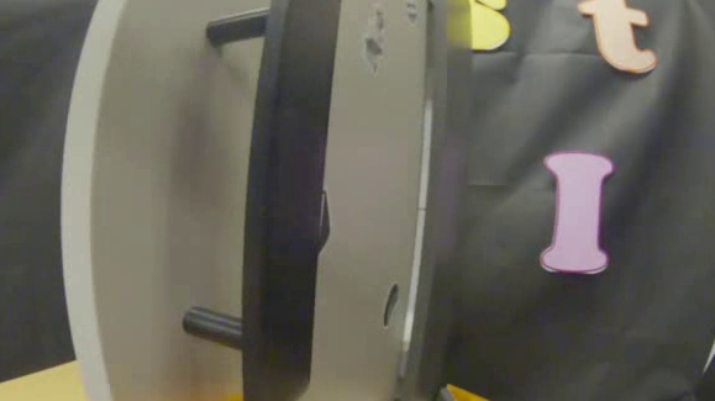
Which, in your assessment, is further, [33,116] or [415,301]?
[33,116]

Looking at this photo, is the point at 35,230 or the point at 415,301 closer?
the point at 415,301

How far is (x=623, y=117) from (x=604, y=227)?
0.311 m

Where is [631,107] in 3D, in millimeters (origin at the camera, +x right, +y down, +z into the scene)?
(664, -285, 801)

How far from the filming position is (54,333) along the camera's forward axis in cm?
86.2

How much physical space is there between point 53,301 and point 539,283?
4.250 ft

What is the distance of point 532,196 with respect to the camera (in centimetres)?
88.3

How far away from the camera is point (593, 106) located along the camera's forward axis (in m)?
0.836

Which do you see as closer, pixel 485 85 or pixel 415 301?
pixel 415 301

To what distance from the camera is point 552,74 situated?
34.35 inches

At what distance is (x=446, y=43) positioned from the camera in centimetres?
40.6

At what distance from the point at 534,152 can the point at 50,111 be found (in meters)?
1.304

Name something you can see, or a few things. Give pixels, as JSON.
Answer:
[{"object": "long black bar handle", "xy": [285, 186]}, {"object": "grey cabinet door", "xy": [180, 199]}]

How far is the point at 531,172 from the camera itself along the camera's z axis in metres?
0.885

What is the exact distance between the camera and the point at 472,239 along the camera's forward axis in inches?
36.40

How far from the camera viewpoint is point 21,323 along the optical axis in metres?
0.787

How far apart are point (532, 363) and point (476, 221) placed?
0.437m

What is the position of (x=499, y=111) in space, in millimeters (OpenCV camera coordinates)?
(339, -253, 915)
